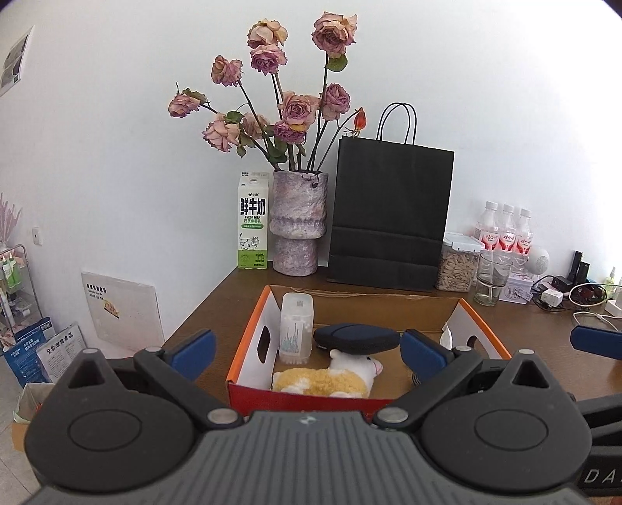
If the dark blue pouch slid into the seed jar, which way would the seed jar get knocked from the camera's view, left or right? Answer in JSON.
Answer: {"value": "right"}
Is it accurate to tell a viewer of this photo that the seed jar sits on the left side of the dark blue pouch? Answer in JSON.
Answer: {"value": "no"}
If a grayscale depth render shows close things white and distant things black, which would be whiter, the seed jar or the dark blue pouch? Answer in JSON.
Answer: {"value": "the dark blue pouch"}
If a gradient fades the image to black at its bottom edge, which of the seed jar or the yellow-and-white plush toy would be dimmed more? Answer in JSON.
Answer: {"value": "the yellow-and-white plush toy"}
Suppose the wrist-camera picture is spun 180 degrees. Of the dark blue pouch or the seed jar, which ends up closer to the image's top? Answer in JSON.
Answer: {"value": "the dark blue pouch"}
